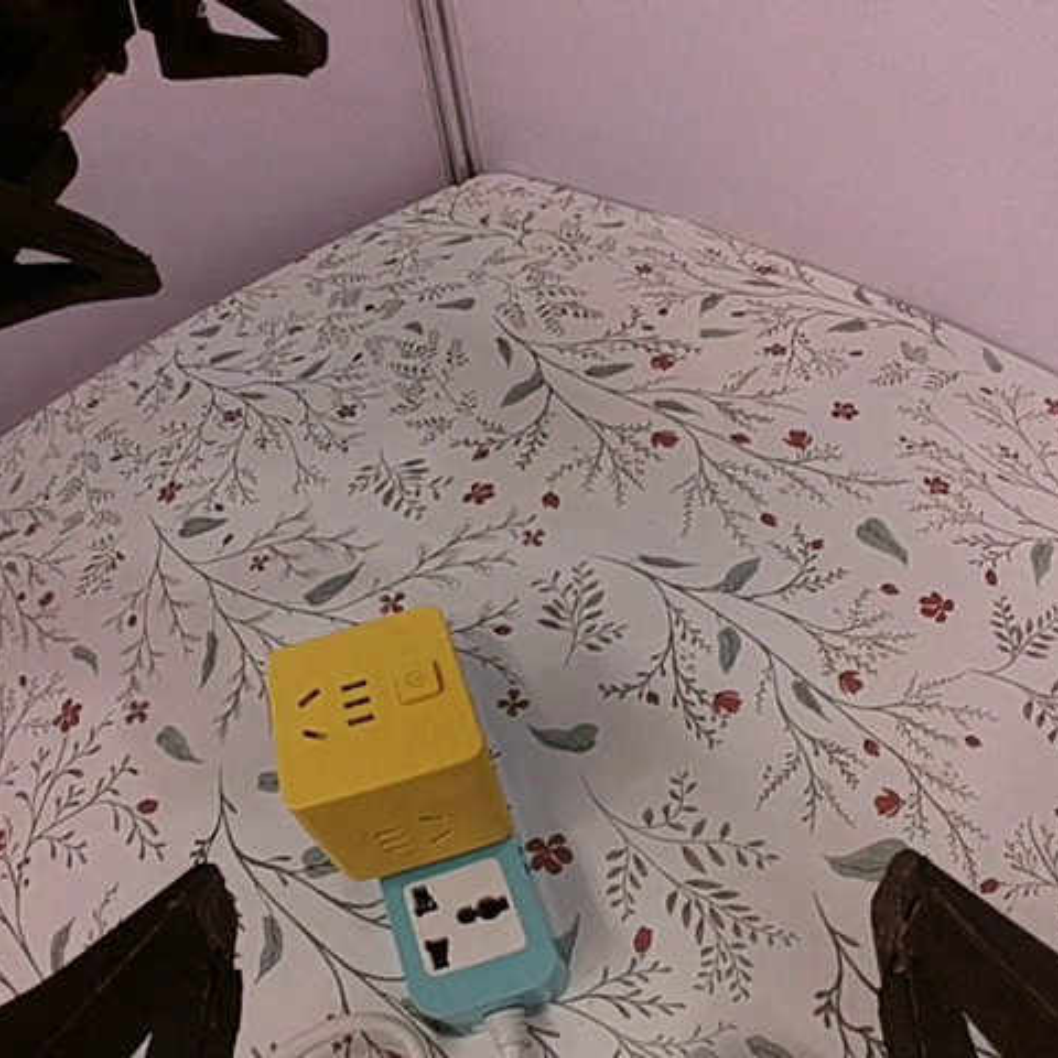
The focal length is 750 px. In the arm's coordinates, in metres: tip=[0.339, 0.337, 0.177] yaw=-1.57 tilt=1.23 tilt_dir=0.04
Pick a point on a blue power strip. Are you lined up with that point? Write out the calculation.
Blue power strip: pixel (470, 926)
Going straight down, the gripper lands at: (619, 1037)
Offset right in the picture ≈ -0.044 m
Offset up in the picture ≈ 0.035 m
Picture right, in the arm's axes = (cos(yaw), sin(yaw)) = (cos(-1.57), sin(-1.57)) = (0.001, -1.000)
Picture up, in the arm's axes = (-sin(yaw), cos(yaw)) = (1.000, 0.001)
Move = offset right × picture right + offset up × picture up = -0.044 × (0.001, -1.000) + 0.035 × (1.000, 0.001) = (0.035, 0.044) m
Goal = tip + move = (0.339, 0.337) + (0.035, 0.044) = (0.374, 0.381) m
Distance to move = √(0.035² + 0.044²) = 0.056 m
Lined up (within 0.02 m)? 0.056 ≥ 0.02, so no
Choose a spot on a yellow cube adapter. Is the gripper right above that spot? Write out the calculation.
Yellow cube adapter: pixel (389, 776)
Going straight down, the gripper lands at: (619, 1037)
Offset right in the picture ≈ -0.053 m
Offset up in the picture ≈ 0.060 m
Picture right, in the arm's axes = (cos(yaw), sin(yaw)) = (cos(-1.57), sin(-1.57)) = (0.001, -1.000)
Picture up, in the arm's axes = (-sin(yaw), cos(yaw)) = (1.000, 0.001)
Move = offset right × picture right + offset up × picture up = -0.053 × (0.001, -1.000) + 0.060 × (1.000, 0.001) = (0.060, 0.053) m
Goal = tip + move = (0.339, 0.337) + (0.060, 0.053) = (0.399, 0.390) m
Distance to move = √(0.060² + 0.053²) = 0.080 m
Lined up (within 0.02 m)? 0.080 ≥ 0.02, so no
